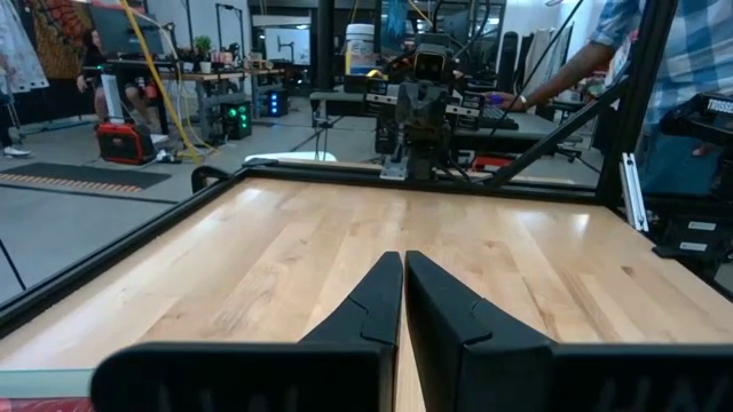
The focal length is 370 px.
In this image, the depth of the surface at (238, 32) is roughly 448.8cm.
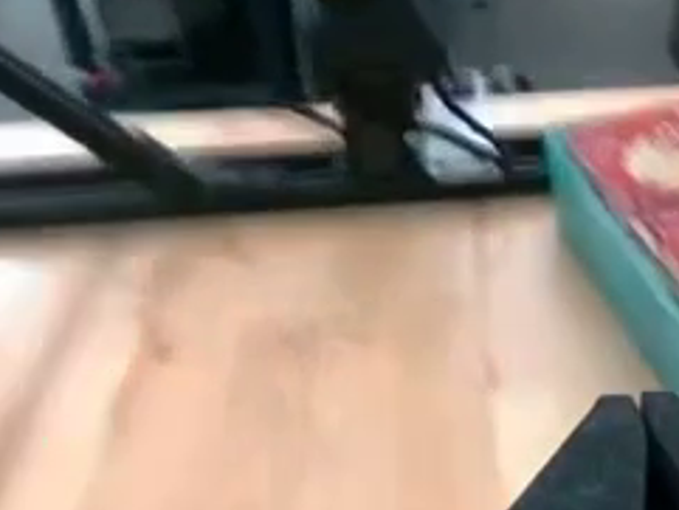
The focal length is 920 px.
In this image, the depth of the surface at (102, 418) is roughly 50.6cm.
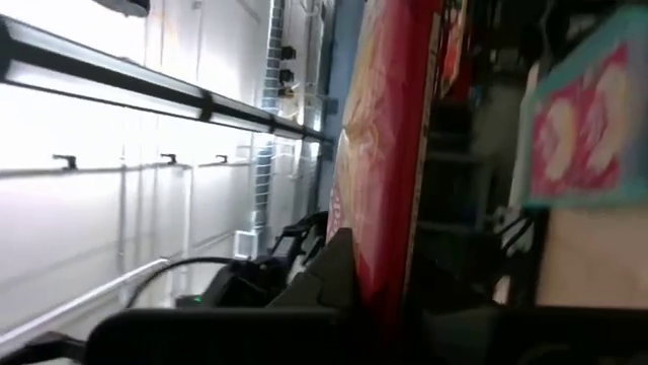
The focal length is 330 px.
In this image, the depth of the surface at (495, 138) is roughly 303.6cm.
